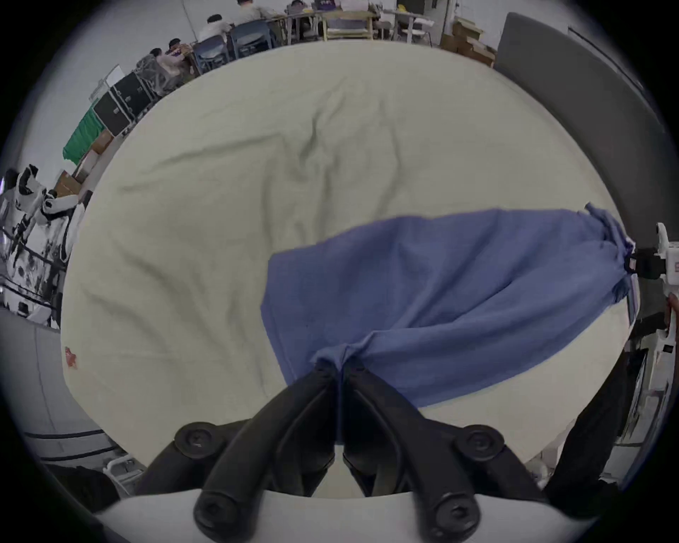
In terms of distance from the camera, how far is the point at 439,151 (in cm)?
21.4

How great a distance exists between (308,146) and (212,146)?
173 millimetres

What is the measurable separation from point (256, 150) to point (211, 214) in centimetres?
10.4

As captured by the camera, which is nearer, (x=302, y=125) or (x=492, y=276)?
(x=492, y=276)

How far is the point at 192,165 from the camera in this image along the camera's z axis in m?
0.230

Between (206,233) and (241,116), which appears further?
(241,116)

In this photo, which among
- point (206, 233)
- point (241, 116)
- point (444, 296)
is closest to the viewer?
point (444, 296)

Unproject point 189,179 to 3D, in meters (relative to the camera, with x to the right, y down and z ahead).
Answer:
(-0.220, -0.136, 0.220)

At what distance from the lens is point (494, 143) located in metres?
0.221

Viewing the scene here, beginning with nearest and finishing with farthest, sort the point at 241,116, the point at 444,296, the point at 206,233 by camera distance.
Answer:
the point at 444,296 → the point at 206,233 → the point at 241,116

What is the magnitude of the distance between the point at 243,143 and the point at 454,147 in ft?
0.986

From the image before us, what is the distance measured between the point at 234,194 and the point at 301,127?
135 millimetres

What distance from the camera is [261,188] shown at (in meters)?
0.211

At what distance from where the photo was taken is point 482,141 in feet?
0.723

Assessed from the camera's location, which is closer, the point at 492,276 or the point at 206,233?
the point at 492,276

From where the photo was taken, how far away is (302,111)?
0.819ft

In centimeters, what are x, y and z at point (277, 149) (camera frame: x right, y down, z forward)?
(-8.1, -16.1, 22.3)

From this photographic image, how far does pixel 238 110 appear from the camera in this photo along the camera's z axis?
0.277 m

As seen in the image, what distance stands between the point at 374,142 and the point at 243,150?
179 millimetres

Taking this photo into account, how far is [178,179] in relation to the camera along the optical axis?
22.4cm

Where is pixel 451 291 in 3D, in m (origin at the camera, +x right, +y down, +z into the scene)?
(0.084, 0.015, 0.136)

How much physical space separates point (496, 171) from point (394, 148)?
0.155 meters

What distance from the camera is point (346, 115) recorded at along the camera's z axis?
23.9cm
